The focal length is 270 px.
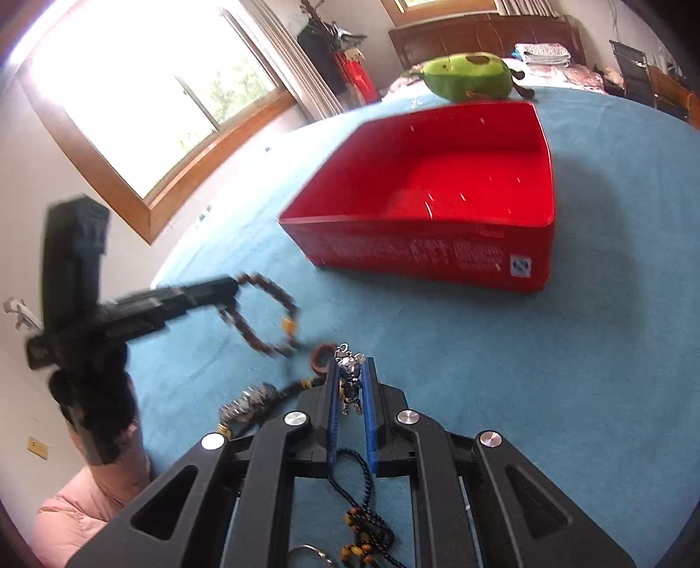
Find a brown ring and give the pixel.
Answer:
[321, 356]

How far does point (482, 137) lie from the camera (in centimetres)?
28.3

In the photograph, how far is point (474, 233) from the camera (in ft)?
0.545

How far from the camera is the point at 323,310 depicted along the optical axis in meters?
0.270

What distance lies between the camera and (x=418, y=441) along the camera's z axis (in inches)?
2.60

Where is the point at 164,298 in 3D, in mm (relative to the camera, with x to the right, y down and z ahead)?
(-118, 0, 142)

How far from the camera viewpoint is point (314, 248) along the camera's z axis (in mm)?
292

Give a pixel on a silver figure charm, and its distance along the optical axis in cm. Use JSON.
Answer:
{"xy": [350, 378], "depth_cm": 11.7}

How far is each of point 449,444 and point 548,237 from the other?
145mm

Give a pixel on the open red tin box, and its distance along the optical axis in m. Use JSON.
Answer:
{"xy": [420, 258], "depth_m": 0.219}

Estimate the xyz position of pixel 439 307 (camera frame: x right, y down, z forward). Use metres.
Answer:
(0.073, 0.008, 0.212)

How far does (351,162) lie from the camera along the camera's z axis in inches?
14.44

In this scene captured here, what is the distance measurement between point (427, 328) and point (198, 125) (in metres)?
1.804

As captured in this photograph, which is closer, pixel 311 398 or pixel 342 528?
pixel 311 398

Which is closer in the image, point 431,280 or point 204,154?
point 431,280

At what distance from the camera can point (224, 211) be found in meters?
0.626

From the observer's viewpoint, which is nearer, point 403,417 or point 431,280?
point 403,417

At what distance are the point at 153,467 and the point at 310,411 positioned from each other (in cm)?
38.7

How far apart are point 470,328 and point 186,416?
0.345 metres

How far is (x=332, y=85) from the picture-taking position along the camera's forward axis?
1.712m
